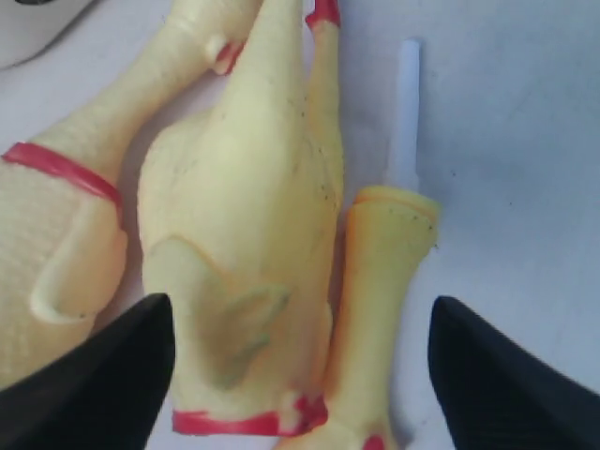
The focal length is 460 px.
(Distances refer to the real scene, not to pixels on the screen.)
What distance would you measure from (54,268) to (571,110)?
248 millimetres

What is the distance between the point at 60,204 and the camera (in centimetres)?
16.9

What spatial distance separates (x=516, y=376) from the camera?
0.081 meters

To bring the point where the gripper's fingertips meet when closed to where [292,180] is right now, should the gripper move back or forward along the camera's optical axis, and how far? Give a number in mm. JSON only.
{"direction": "forward", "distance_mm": 34}

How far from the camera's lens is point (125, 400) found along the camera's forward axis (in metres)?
0.091

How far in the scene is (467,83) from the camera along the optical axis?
9.64 inches

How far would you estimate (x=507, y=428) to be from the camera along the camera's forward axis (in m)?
0.080

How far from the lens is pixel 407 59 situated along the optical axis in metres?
0.248

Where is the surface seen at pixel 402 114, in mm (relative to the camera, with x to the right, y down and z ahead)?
(53, -46, 238)

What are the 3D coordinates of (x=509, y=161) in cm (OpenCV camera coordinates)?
(10.4, -2.1, 23.0)

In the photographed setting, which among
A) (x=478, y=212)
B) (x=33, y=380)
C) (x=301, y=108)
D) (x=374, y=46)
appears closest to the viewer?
(x=33, y=380)

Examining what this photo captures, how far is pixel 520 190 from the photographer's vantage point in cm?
22.4

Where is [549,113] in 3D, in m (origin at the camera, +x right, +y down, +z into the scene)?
(0.128, -0.047, 0.238)

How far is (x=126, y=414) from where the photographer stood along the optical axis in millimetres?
92

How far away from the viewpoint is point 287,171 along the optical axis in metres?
0.152

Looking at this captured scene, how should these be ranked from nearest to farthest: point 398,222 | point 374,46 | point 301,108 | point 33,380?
1. point 33,380
2. point 301,108
3. point 398,222
4. point 374,46

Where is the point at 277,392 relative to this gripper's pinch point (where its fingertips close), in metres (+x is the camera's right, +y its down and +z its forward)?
(-0.008, 0.025, 0.021)

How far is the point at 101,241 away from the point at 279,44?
99mm

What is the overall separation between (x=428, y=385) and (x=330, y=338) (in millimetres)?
51

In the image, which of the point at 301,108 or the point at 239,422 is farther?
the point at 301,108

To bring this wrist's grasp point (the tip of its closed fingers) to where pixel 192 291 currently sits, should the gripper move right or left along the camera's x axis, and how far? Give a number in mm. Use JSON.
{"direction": "left", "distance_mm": 32}

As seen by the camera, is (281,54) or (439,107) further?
(439,107)

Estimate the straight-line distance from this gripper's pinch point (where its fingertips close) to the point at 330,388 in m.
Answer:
0.063

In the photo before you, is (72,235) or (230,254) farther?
(72,235)

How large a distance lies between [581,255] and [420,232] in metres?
0.085

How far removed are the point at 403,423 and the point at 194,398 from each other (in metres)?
0.100

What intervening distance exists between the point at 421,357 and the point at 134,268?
13.0 centimetres
